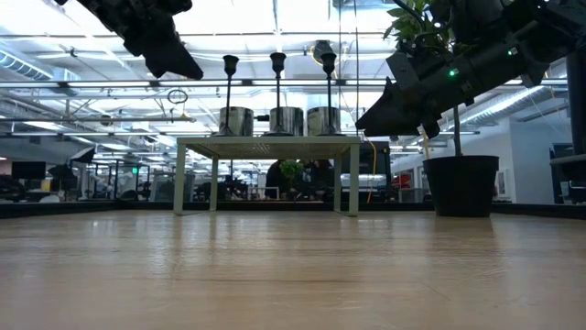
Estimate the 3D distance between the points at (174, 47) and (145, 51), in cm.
3.5
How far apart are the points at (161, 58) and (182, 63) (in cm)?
2.5
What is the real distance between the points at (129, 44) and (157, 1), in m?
0.066
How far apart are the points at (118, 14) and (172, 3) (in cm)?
9.2
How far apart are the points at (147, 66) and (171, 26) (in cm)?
9.8
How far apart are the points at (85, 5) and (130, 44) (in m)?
0.066
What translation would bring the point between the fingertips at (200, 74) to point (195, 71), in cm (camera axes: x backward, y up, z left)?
0.9, 0.1, 0.3
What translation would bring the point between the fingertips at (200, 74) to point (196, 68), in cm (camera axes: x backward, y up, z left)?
0.9, 0.6, 0.2
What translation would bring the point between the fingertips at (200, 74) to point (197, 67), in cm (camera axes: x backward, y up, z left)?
0.8, 0.7, 0.1
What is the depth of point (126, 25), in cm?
36.5
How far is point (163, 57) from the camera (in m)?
0.372
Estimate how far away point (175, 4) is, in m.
0.407
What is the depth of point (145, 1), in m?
0.366
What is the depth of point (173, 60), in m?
0.378
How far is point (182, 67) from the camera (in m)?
0.382
